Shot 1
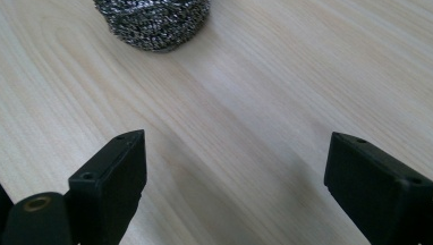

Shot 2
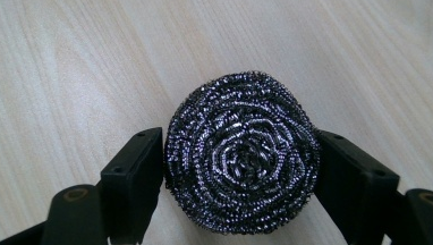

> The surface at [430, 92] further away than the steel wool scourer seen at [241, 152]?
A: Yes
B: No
A
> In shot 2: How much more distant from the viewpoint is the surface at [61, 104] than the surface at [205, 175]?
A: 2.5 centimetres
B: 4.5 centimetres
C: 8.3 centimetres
B
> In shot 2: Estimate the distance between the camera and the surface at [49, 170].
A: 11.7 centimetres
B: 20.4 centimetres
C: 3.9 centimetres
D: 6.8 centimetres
A
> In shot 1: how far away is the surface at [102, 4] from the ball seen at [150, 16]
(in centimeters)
2.3 centimetres
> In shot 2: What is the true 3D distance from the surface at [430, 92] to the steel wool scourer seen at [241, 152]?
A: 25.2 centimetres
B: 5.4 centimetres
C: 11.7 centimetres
C
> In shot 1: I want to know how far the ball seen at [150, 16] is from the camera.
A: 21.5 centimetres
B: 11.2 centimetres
B
